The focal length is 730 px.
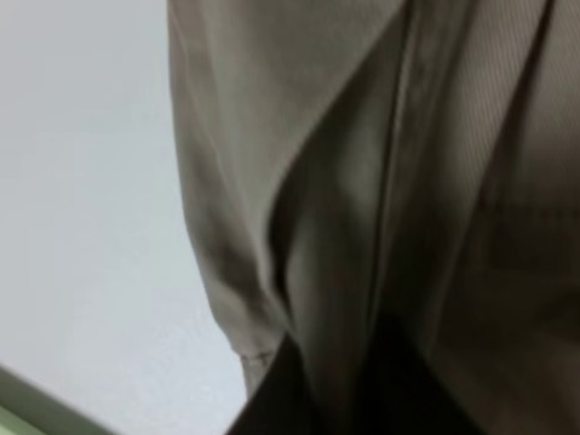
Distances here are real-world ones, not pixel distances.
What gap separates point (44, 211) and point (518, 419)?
0.559 feet

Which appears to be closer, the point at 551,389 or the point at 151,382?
the point at 551,389

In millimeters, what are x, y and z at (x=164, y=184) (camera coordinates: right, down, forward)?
(-39, -10, 232)

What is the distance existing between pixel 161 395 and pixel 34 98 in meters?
0.107

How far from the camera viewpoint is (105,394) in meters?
0.252

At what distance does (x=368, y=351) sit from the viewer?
10.8 centimetres

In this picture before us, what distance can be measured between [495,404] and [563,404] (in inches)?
0.53

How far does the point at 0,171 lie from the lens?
25.9 centimetres

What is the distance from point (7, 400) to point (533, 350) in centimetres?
19.0

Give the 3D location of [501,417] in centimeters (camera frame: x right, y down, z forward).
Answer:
(4.4, 4.2, 15.4)

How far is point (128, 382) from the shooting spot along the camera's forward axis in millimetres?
247

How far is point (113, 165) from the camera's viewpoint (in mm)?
239

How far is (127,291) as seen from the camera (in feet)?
0.797

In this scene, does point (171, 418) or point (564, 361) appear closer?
point (564, 361)

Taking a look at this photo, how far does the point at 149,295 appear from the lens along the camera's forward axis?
23.9 cm

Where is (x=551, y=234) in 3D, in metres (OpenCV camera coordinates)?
(0.053, 0.003, 0.147)

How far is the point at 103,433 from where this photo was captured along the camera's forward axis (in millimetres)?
252

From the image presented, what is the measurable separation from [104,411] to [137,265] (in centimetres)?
5.3

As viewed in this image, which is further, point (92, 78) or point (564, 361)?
point (92, 78)

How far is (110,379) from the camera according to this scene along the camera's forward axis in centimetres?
25.1

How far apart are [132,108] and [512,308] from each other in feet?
0.449
